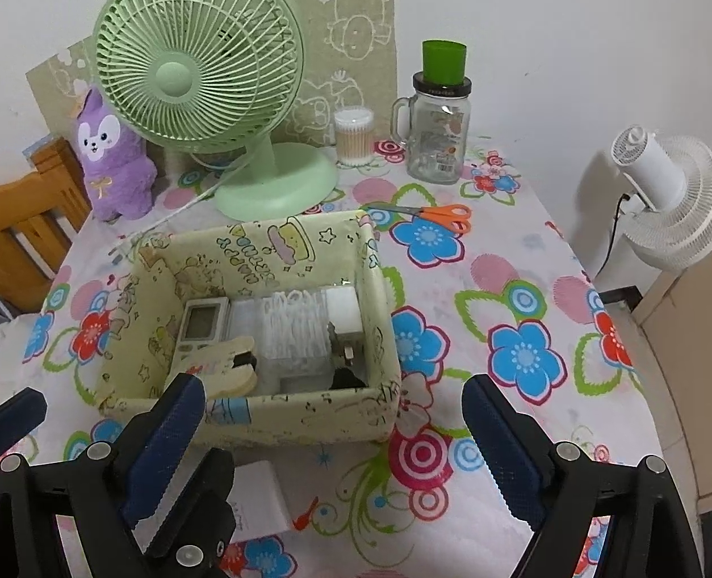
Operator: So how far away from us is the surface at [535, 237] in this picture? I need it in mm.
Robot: ~382 millimeters
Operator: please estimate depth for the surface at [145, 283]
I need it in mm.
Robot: ~253 millimeters
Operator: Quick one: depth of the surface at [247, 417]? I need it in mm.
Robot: ~177 millimeters
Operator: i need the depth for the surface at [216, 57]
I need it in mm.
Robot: ~220 millimeters
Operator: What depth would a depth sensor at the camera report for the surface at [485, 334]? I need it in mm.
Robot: ~306 millimeters
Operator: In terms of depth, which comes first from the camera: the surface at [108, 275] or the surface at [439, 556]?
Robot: the surface at [439, 556]
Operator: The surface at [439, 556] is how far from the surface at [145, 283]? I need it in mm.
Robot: ~316 millimeters
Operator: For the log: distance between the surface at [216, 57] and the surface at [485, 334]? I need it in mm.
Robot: ~336 millimeters
